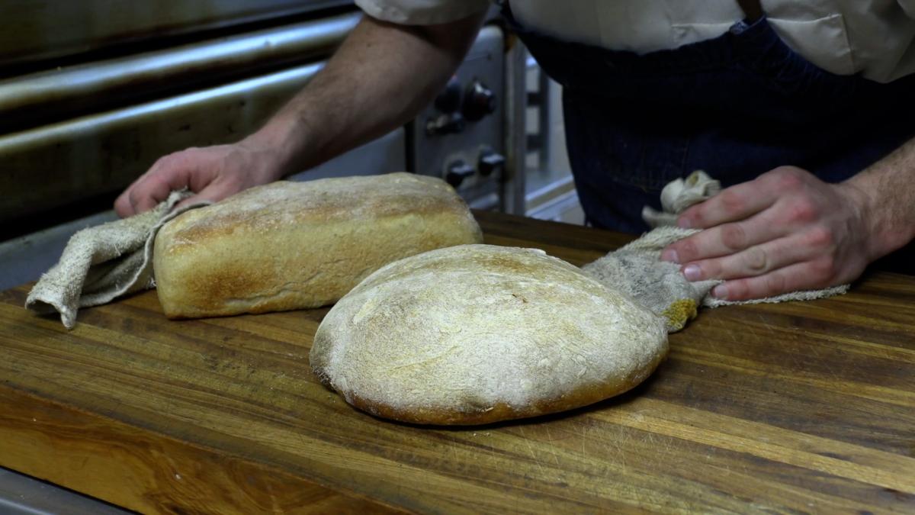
Question: When you look at this picture and think about how far things are from the camera, which would you say is nearer, the rectangular bread loaf @ (301, 242) or the round sourdough loaf @ (484, 338)? Answer in a sentence.
Answer: Between the round sourdough loaf @ (484, 338) and the rectangular bread loaf @ (301, 242), the nearer to the camera turns out to be the round sourdough loaf.

Question: Any idea how wide the rectangular bread loaf @ (301, 242) is? Answer in a sentence.
Answer: The estimated width of the rectangular bread loaf @ (301, 242) is 108 mm.

Question: Work out how long the round sourdough loaf @ (484, 338) is. Answer in a sentence.
Answer: The physical length of the round sourdough loaf @ (484, 338) comes to roughly 255 mm.

Question: Roughly how far is the round sourdough loaf @ (484, 338) from the rectangular bread loaf @ (301, 242) in the actual scene? Answer in a sentence.
Answer: Measured point to point, the round sourdough loaf @ (484, 338) and the rectangular bread loaf @ (301, 242) are 249 mm apart.

